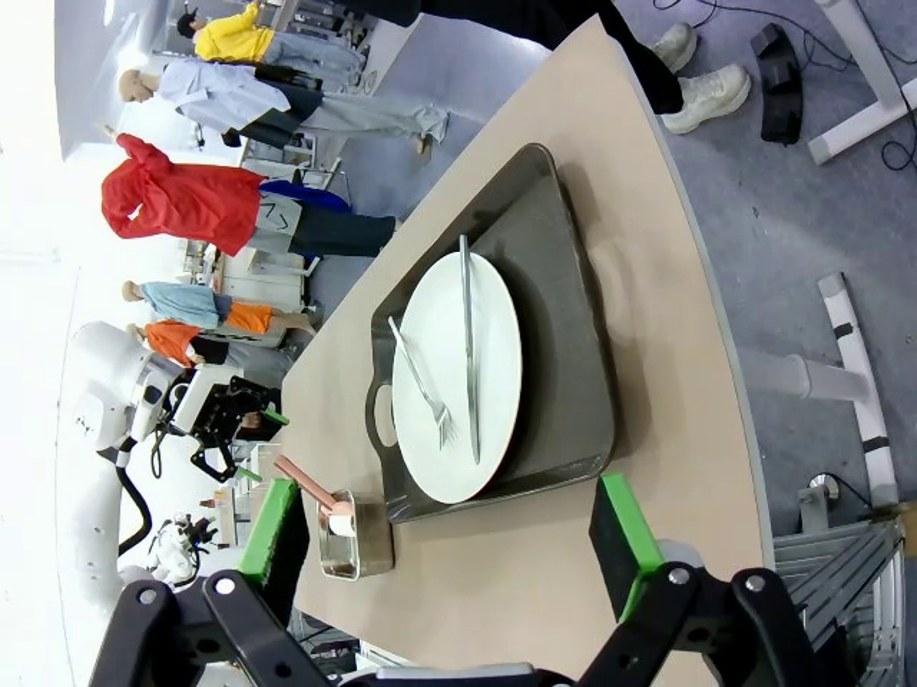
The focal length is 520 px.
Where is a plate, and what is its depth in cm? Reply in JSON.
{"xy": [447, 473], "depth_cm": 52.5}
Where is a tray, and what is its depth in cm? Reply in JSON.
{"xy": [517, 222], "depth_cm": 47.5}
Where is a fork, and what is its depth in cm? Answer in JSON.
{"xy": [440, 414], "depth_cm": 54.9}
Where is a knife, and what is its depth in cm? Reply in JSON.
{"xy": [463, 239], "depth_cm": 51.2}
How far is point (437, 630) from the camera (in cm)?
54.9
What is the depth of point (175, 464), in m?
3.353
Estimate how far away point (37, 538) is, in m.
2.560
